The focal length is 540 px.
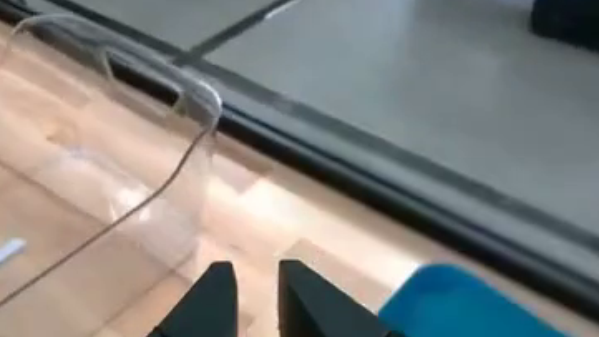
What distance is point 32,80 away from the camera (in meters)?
0.47

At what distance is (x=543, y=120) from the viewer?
2023mm

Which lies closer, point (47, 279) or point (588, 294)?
point (47, 279)

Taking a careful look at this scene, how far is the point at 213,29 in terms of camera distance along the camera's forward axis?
2277 millimetres

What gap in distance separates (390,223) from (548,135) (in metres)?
1.75

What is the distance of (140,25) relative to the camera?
7.321ft

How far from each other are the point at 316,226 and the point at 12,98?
289 mm

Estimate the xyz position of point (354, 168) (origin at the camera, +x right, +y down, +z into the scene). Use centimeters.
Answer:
(3.8, 0.0, 40.9)

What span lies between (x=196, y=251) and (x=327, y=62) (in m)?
1.88

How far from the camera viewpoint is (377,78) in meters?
2.11

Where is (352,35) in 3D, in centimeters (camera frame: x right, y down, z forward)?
(20.9, -55.0, 234.3)

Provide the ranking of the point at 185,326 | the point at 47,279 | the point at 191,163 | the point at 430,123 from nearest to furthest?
the point at 185,326, the point at 47,279, the point at 191,163, the point at 430,123

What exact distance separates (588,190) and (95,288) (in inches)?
68.93

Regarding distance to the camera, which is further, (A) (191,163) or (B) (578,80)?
(B) (578,80)

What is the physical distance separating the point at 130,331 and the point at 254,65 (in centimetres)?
186.9

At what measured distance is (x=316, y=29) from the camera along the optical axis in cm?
236.5

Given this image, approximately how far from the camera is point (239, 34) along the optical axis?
2.27m

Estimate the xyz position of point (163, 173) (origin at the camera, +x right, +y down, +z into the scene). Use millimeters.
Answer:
(-103, 4, 399)

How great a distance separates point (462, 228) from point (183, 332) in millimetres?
328

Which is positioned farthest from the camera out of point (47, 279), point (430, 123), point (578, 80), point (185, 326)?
point (578, 80)

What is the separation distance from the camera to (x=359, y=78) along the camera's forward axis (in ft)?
6.89

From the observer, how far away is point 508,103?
6.804 ft
